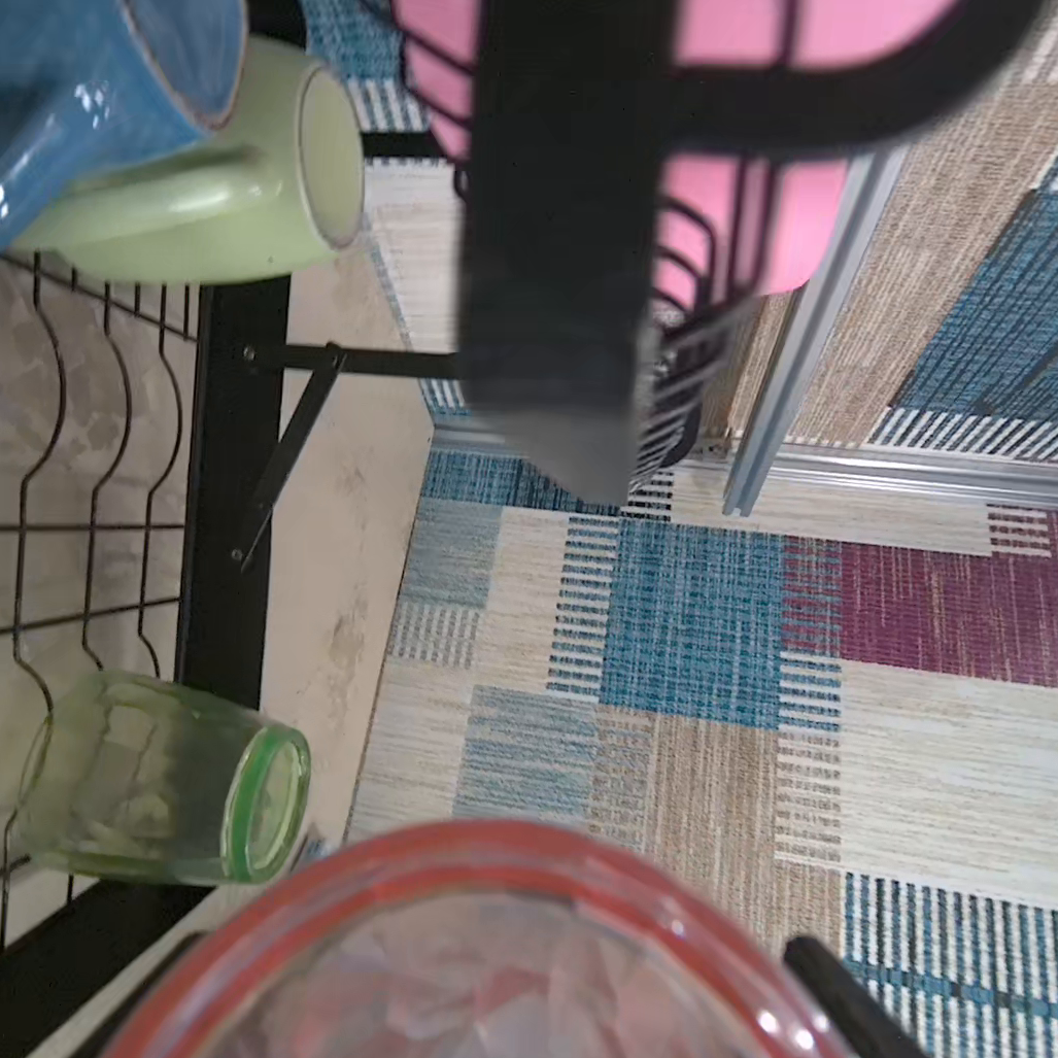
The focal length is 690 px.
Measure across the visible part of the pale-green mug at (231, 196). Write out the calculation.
True span: about 10.4 cm
Endpoints: (129, 281), (349, 100)
Apparent span = sqrt((349 - 129)^2 + (281 - 100)^2) = 285 px
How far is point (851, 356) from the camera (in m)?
0.654
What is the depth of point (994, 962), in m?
0.634
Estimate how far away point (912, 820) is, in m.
0.682
